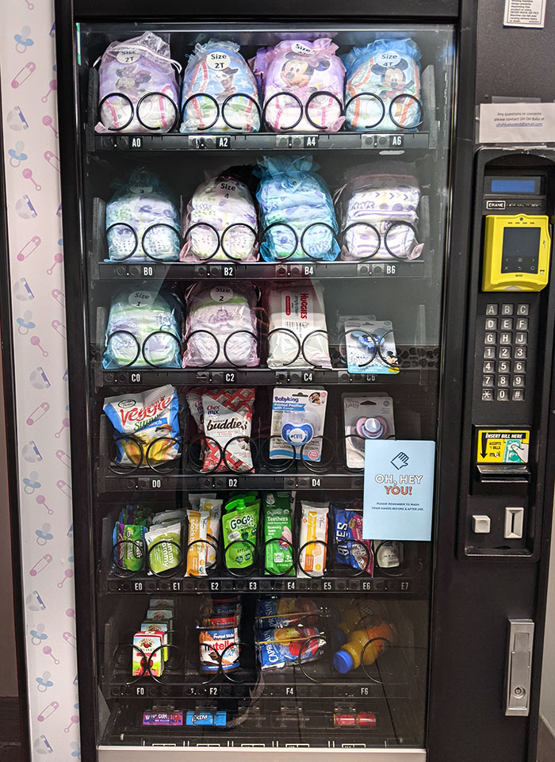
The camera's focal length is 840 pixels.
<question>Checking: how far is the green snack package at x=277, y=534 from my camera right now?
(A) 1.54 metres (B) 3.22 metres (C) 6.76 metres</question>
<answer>A</answer>
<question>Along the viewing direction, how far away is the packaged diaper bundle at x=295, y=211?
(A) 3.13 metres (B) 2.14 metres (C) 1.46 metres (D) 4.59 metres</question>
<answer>C</answer>
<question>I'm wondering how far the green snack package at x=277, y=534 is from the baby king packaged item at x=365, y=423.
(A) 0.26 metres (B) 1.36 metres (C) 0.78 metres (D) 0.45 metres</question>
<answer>A</answer>
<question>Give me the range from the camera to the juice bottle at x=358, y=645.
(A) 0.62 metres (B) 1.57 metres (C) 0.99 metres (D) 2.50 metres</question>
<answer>B</answer>
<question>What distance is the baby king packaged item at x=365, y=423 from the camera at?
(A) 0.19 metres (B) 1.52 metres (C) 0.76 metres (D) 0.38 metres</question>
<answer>B</answer>
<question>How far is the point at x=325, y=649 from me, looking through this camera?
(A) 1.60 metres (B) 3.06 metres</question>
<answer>A</answer>
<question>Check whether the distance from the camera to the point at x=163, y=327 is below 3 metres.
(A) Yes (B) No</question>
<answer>A</answer>
